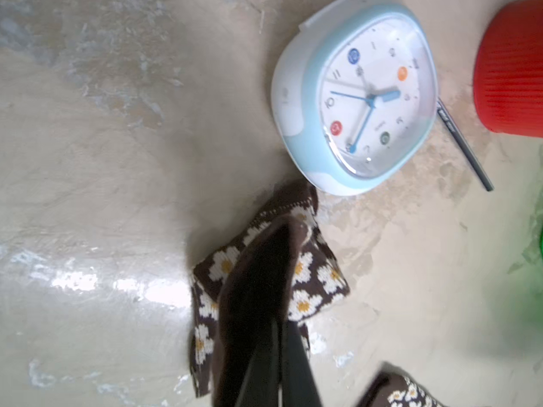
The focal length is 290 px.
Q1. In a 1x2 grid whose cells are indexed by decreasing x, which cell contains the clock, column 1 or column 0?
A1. column 0

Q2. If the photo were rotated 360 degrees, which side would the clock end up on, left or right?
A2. right

